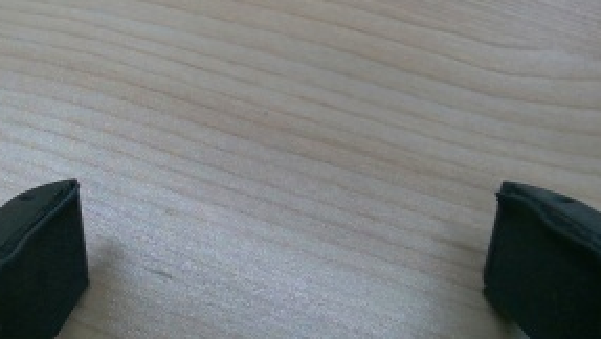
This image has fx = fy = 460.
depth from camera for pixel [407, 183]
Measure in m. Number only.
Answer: 0.117
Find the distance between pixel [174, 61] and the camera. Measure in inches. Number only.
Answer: 5.0
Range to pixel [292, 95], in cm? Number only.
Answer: 12.5
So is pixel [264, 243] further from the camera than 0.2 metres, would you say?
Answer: Nope.
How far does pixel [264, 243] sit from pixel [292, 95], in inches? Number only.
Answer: 1.7
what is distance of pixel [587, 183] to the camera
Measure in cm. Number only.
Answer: 12.2
